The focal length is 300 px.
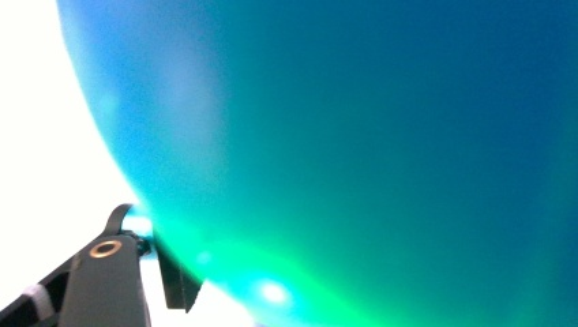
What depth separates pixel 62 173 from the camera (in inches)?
7.97

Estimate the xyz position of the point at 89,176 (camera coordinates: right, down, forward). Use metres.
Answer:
(-0.136, 0.009, 0.200)

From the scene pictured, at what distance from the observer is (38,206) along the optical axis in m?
0.19

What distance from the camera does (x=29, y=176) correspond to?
20.1 cm

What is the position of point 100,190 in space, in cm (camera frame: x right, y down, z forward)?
(-12.4, 1.8, 19.3)

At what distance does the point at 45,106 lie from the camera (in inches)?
9.81

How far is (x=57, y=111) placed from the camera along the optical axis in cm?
24.6

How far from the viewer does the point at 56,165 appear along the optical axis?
0.680 ft

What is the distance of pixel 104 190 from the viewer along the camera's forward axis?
19.3 cm

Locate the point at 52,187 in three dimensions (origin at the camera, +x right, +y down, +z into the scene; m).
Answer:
(-0.157, 0.016, 0.195)

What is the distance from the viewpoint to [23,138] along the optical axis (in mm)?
225

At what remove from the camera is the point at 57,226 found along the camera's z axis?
0.580ft
